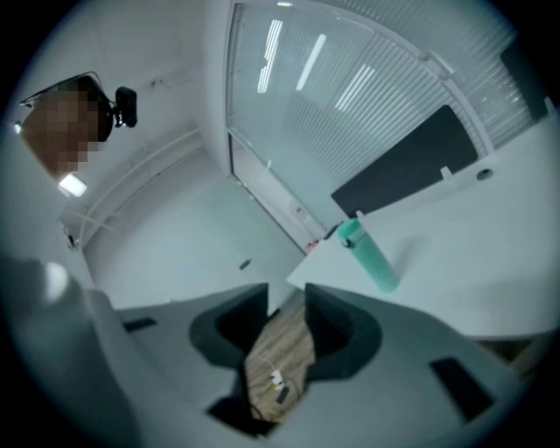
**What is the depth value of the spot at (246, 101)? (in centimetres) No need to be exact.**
88

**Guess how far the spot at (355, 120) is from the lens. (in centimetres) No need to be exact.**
50

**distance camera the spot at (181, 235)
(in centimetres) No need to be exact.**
183

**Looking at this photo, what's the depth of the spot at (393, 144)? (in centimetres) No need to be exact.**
44

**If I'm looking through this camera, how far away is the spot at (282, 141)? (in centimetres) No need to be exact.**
94

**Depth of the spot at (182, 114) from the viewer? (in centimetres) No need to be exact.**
161

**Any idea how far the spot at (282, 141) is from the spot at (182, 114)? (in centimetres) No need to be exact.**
229

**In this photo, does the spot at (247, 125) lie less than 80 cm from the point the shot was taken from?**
No.

